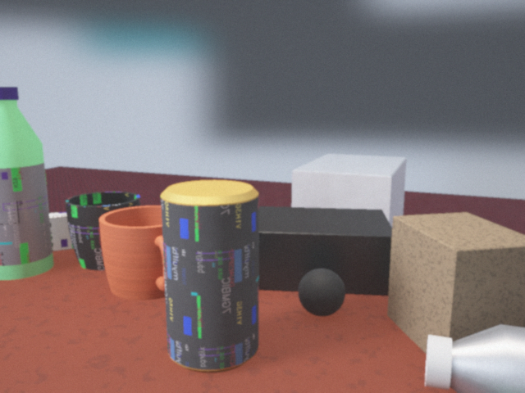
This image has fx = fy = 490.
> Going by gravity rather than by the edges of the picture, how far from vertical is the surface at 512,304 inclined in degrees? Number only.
0
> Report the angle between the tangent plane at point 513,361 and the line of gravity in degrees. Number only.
43
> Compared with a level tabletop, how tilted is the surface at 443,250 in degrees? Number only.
90
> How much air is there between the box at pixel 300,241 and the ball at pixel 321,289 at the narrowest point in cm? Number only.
2.4
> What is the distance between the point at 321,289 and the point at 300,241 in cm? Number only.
6.7
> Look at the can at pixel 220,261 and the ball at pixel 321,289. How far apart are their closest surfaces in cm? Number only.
5.2
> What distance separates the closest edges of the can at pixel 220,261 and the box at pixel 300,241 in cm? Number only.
8.1
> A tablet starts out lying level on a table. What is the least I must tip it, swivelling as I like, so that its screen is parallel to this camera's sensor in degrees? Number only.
78
